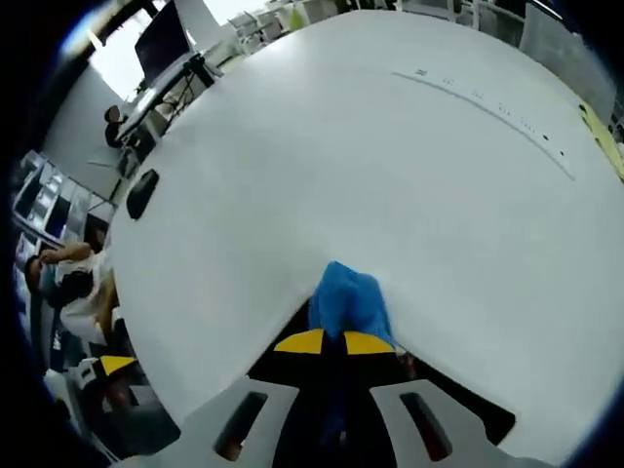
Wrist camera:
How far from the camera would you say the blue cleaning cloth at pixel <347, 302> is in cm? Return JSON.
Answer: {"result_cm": 11.8}
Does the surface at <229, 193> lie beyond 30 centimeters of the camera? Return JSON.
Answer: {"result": false}
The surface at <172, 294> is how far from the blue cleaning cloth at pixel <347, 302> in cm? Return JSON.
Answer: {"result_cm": 20.9}
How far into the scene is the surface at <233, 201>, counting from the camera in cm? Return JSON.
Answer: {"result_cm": 19.9}
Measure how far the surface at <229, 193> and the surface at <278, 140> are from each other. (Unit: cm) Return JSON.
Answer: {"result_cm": 8.1}
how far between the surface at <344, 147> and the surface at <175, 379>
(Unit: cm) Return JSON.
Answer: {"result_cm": 32.8}
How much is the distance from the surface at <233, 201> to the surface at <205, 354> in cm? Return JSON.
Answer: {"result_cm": 16.2}
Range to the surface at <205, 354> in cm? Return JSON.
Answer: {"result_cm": 15.5}
